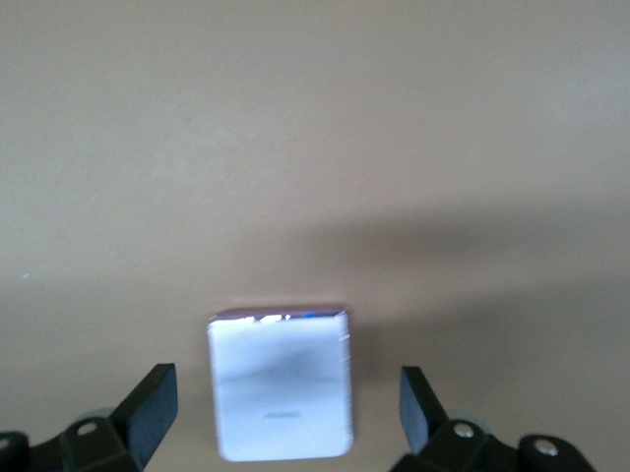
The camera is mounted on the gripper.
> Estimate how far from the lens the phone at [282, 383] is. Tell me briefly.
20.8 cm from the camera.
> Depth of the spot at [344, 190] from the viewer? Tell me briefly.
Somewhere near 21.4 cm.
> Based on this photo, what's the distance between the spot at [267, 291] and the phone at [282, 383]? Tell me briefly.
About 5.2 cm, straight-line.
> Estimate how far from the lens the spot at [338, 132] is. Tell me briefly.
It's roughly 21.1 cm from the lens.
